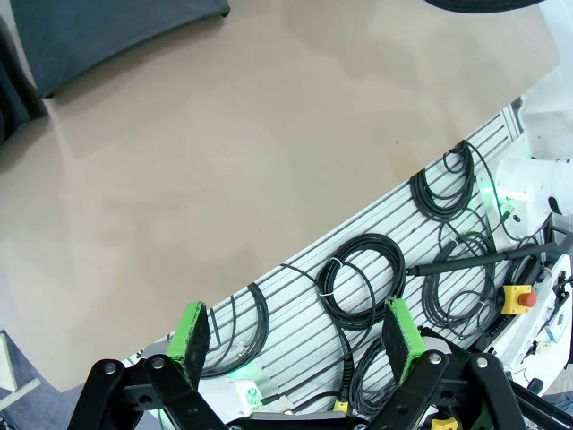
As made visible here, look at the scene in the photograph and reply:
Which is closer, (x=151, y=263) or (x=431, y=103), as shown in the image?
(x=151, y=263)

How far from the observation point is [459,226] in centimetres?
63.5

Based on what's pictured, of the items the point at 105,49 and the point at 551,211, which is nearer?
the point at 105,49

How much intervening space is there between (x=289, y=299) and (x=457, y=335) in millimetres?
449

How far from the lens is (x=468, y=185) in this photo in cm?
61.8

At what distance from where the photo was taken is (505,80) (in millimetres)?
451

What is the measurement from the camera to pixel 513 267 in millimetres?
698

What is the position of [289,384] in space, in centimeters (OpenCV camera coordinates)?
(0.8, 33.0, 58.1)

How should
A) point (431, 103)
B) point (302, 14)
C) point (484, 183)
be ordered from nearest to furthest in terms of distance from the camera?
point (302, 14)
point (431, 103)
point (484, 183)

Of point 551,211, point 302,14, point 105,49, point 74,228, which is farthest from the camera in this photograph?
point 551,211

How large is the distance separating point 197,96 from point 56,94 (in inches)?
6.90

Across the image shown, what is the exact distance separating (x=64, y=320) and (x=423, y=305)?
2.159ft

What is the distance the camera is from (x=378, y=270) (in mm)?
592

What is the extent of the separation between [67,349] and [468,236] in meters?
0.773

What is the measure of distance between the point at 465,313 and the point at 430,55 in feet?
1.927

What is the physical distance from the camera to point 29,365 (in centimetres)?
108.6

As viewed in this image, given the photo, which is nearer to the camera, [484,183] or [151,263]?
[151,263]

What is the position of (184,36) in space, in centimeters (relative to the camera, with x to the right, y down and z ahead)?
(-11.6, -21.0, 32.2)

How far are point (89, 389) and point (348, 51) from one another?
424 mm

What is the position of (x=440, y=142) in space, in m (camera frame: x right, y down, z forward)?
(0.228, -0.109, 0.428)

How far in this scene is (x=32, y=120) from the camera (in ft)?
0.802

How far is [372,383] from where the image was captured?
0.626 m

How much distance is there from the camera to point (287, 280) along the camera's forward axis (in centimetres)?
55.0
